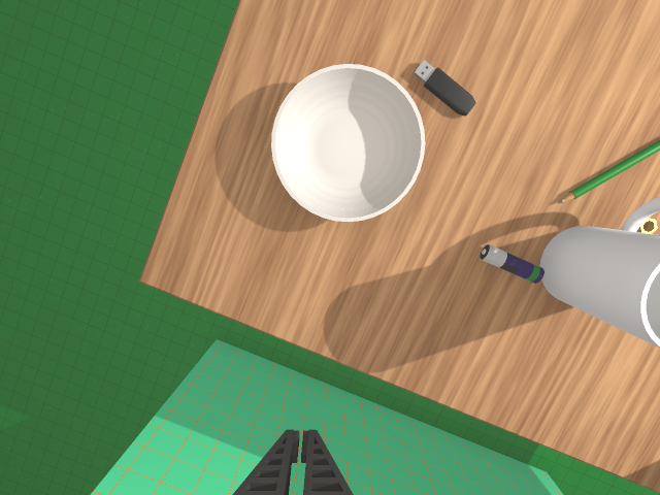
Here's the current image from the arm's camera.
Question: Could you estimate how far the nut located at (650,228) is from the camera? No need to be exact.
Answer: 32 centimeters.

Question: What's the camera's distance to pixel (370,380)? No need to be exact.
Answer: 101 centimeters.

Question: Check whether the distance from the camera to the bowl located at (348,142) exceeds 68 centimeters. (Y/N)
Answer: N.

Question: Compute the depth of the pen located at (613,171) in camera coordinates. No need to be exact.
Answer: 31 centimeters.

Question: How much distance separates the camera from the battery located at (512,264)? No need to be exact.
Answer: 31 centimeters.

